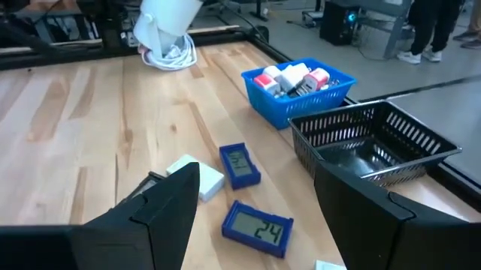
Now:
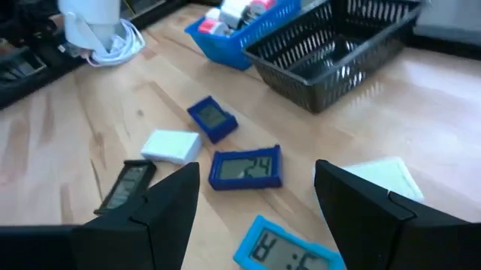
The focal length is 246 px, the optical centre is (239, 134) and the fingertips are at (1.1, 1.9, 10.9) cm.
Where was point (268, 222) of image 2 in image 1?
out of view
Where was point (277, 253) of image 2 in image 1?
out of view
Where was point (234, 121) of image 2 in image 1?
[259, 178]
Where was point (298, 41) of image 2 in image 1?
[336, 128]
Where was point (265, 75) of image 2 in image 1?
[298, 146]
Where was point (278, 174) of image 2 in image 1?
[285, 247]
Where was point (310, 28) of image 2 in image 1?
[350, 121]
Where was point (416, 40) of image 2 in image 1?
[437, 172]
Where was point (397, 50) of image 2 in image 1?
[419, 175]
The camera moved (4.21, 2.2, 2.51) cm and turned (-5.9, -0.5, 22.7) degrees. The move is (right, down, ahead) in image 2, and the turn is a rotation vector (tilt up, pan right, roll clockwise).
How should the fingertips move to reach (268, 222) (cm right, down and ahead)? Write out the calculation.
Match in image 1: out of view, so can't triangulate
Depth by eye ≈ 17.1 cm
Right of the camera = (x − centre x) × depth / focal length = (268 − 239) × 17.1 / 246 = 2.0 cm
Down from the camera = (y − centre y) × depth / focal length = (222 − 134) × 17.1 / 246 = 6.1 cm
Offset = (right, down, depth) − fingertips = (2.0, 6.1, 17.1) − (1.1, 1.9, 10.9) = (0.9, 4.2, 6.2) cm
Between the fingers? no
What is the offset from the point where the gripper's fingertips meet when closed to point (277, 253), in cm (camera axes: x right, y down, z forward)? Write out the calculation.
Match in image 1: out of view, so can't triangulate
Depth by eye ≈ 15.7 cm
Right of the camera = (x − centre x) × depth / focal length = (277 − 239) × 15.7 / 246 = 2.4 cm
Down from the camera = (y − centre y) × depth / focal length = (253 − 134) × 15.7 / 246 = 7.6 cm
Offset = (right, down, depth) − fingertips = (2.4, 7.6, 15.7) − (1.1, 1.9, 10.9) = (1.3, 5.7, 4.8) cm
Between the fingers? no
